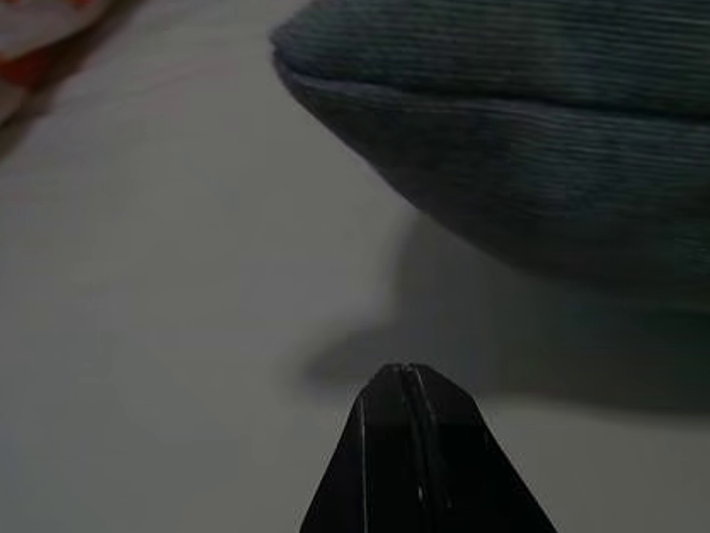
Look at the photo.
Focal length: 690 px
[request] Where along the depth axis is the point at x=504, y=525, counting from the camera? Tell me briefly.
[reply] Maybe 0.071 m.
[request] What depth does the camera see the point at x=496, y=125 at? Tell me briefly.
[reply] About 0.100 m from the camera.
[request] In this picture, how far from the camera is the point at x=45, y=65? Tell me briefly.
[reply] Estimated at 0.292 m.
